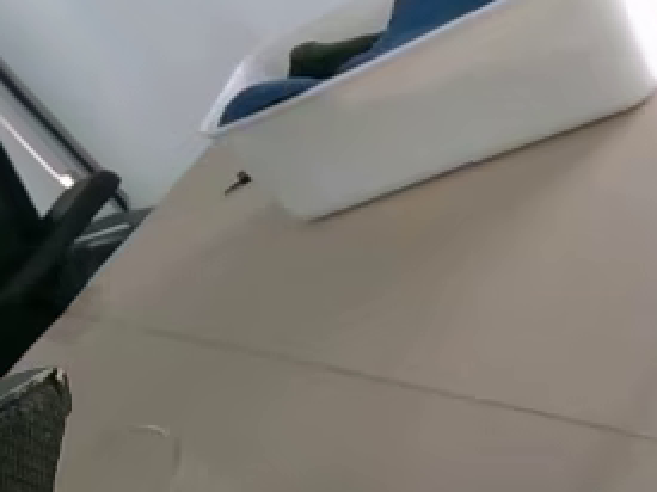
I'd like the distance from the camera to the point at x=655, y=457. 11.9 inches
quick check: the point at x=8, y=486 or the point at x=486, y=314 closer to cam? the point at x=8, y=486
Distance, the point at x=467, y=72 to the point at x=655, y=457? 9.8 inches
